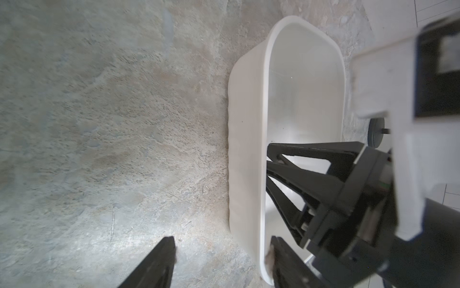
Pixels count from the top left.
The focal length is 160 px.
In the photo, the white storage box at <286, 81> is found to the right of the gripper.
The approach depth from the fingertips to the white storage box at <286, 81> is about 7.0 in.
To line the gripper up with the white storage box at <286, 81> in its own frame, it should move 3.4 in to the right and 2.6 in up.
